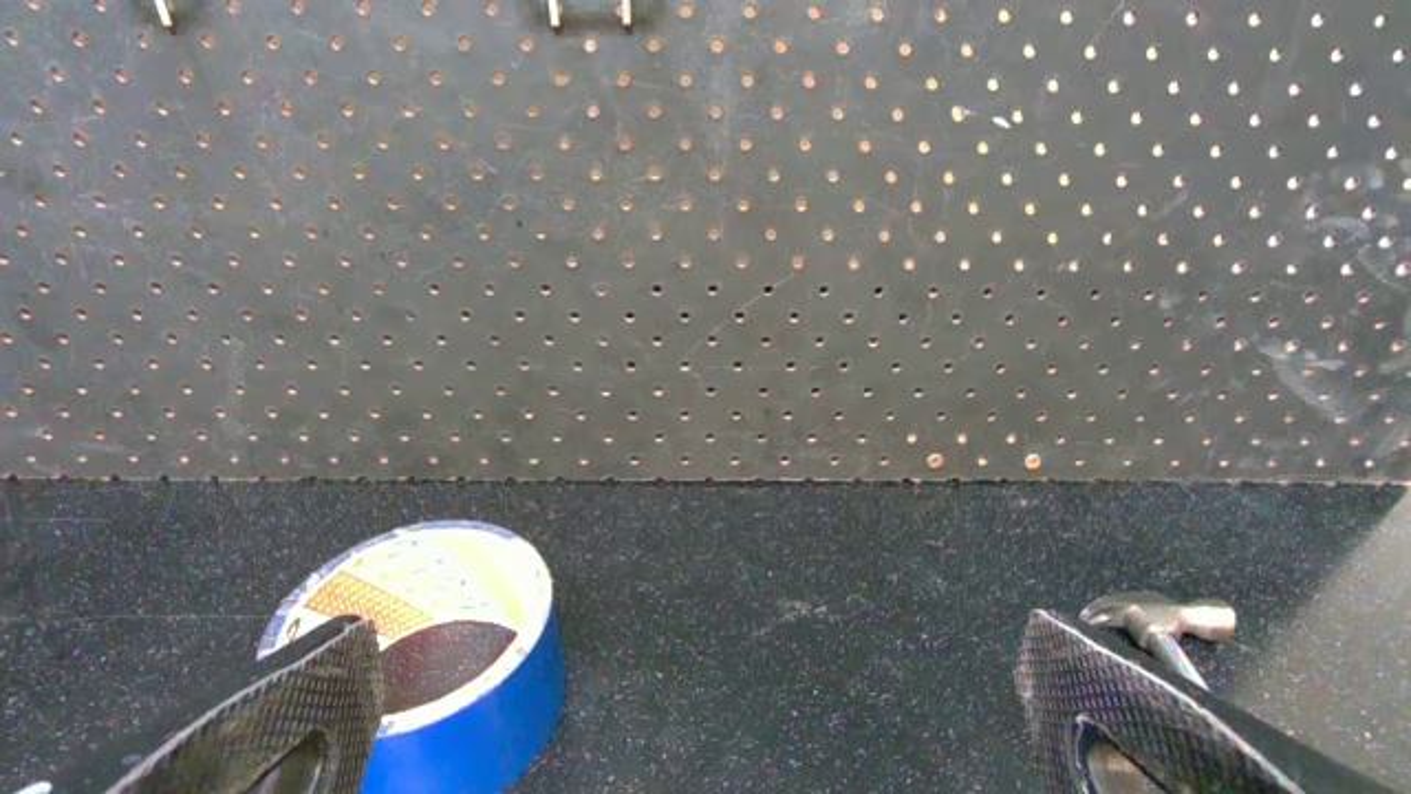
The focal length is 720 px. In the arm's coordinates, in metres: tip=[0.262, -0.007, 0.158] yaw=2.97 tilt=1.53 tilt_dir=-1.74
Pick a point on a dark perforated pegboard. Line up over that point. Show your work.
Dark perforated pegboard: pixel (885, 241)
Where the gripper would land: below the image
Offset right in the image ≈ 0.078 m
Offset up in the image ≈ 0.253 m
Image right, in the arm's axes = (cos(yaw), sin(yaw)) = (cos(2.97), sin(2.97)) = (-0.985, 0.171)
Image up, in the arm's axes = (-sin(yaw), cos(yaw)) = (-0.171, -0.985)
Move = offset right × image right + offset up × image up = 0.078 × (-0.985, 0.171) + 0.253 × (-0.171, -0.985) = (-0.120, -0.236) m
Goal = tip + move = (0.262, -0.007) + (-0.120, -0.236) = (0.142, -0.243) m
Distance to move = √((-0.120)² + (-0.236)²) = 0.265 m
Lined up to begin with (within 0.02 m)? 0.265 ≥ 0.02, so no
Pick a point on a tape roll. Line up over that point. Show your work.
Tape roll: pixel (448, 583)
Where the gripper would land: below the image
Offset right in the image ≈ -0.101 m
Offset up in the image ≈ 0.135 m
Image right, in the arm's axes = (cos(yaw), sin(yaw)) = (cos(2.97), sin(2.97)) = (-0.985, 0.171)
Image up, in the arm's axes = (-sin(yaw), cos(yaw)) = (-0.171, -0.985)
Move = offset right × image right + offset up × image up = -0.101 × (-0.985, 0.171) + 0.135 × (-0.171, -0.985) = (0.076, -0.150) m
Goal = tip + move = (0.262, -0.007) + (0.076, -0.150) = (0.338, -0.157) m
Distance to move = √(0.076² + (-0.150)²) = 0.168 m
Lined up to begin with (within 0.02 m)? 0.168 ≥ 0.02, so no
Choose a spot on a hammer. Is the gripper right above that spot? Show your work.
Hammer: pixel (1143, 614)
Where the gripper would land: below the image
Offset right in the image ≈ 0.167 m
Offset up in the image ≈ 0.128 m
Image right, in the arm's axes = (cos(yaw), sin(yaw)) = (cos(2.97), sin(2.97)) = (-0.985, 0.171)
Image up, in the arm's axes = (-sin(yaw), cos(yaw)) = (-0.171, -0.985)
Move = offset right × image right + offset up × image up = 0.167 × (-0.985, 0.171) + 0.128 × (-0.171, -0.985) = (-0.186, -0.098) m
Goal = tip + move = (0.262, -0.007) + (-0.186, -0.098) = (0.076, -0.105) m
Distance to move = √((-0.186)² + (-0.098)²) = 0.210 m
Lined up (within 0.02 m)? 0.210 ≥ 0.02, so no
